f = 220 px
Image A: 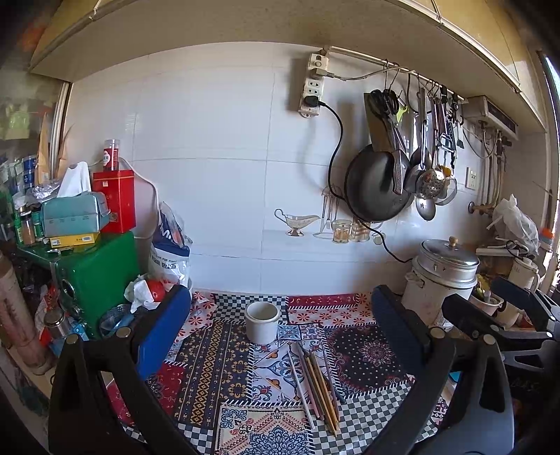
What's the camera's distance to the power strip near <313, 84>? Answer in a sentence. From the viewpoint of this photo, the power strip near <313, 84> is 49.5 centimeters away.
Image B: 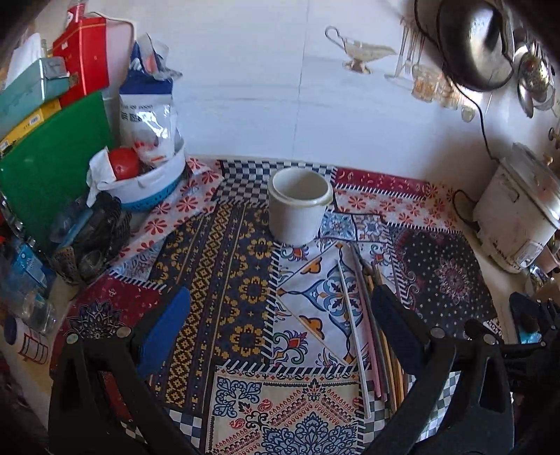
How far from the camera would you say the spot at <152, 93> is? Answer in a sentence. The image puts the spot at <152, 93> at a depth of 23.3 centimeters.
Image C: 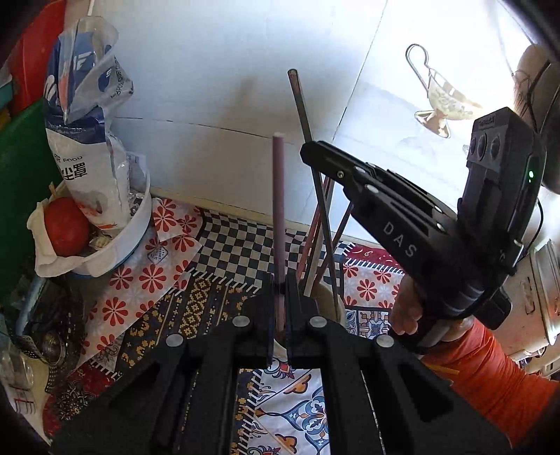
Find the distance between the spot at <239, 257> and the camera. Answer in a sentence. The spot at <239, 257> is at a depth of 32.1 centimeters.
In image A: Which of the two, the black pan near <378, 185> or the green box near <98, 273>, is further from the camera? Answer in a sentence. Between the black pan near <378, 185> and the green box near <98, 273>, the one lying at greater depth is the black pan.
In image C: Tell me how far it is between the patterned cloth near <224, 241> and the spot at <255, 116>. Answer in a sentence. The segment joining the patterned cloth near <224, 241> and the spot at <255, 116> has a length of 19.9 centimeters.
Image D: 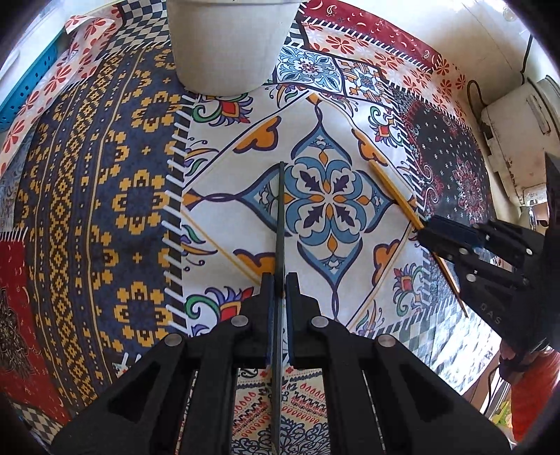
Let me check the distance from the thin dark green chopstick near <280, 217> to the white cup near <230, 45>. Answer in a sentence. The straight-line distance between the thin dark green chopstick near <280, 217> and the white cup near <230, 45> is 11.3 centimeters.
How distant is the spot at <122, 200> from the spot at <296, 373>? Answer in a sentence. Measured point to point, the spot at <296, 373> and the spot at <122, 200> are 16.3 centimeters apart.
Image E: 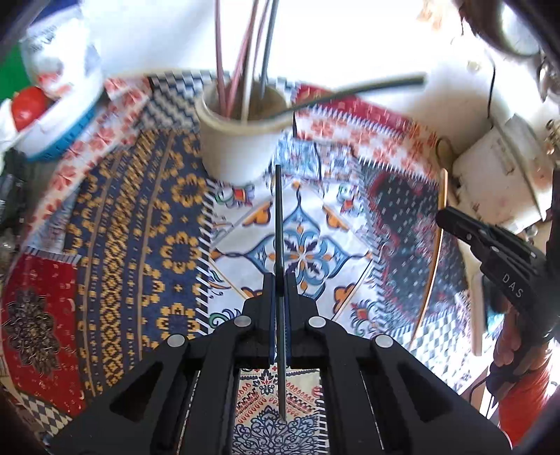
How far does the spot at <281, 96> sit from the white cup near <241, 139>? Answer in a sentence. The straight-line distance between the white cup near <241, 139> and the spot at <281, 96> is 6.8 centimeters.
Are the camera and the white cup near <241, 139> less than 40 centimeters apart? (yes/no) yes
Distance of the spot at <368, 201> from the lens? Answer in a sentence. From where the picture was taken, the spot at <368, 201> is about 28.8 centimeters away.
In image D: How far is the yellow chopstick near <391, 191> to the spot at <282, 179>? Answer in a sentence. Going straight from the yellow chopstick near <391, 191> to the spot at <282, 179> covers 9.4 centimeters.
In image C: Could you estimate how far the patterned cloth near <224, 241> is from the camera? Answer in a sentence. From the lens, the patterned cloth near <224, 241> is about 33.3 centimeters away.
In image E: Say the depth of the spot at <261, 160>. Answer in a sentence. The spot at <261, 160> lies at roughly 21.6 centimeters from the camera.
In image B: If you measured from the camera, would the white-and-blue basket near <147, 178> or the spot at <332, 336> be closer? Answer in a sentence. Of the white-and-blue basket near <147, 178> and the spot at <332, 336>, the lower depth value goes to the spot at <332, 336>.
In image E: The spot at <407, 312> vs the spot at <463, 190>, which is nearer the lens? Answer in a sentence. Looking at the spot at <407, 312> and the spot at <463, 190>, the camera sits closer to the spot at <407, 312>.
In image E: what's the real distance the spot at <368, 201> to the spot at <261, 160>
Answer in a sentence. The spot at <368, 201> and the spot at <261, 160> sit about 16.5 centimeters from each other.
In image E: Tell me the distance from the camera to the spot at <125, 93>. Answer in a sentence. From where the picture was taken, the spot at <125, 93> is about 19.6 centimeters away.
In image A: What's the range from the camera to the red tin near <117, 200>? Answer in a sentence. The red tin near <117, 200> sits 49.5 centimeters from the camera.
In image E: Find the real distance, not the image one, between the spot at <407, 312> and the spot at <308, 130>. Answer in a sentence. The segment joining the spot at <407, 312> and the spot at <308, 130> has a length of 30.5 centimeters.
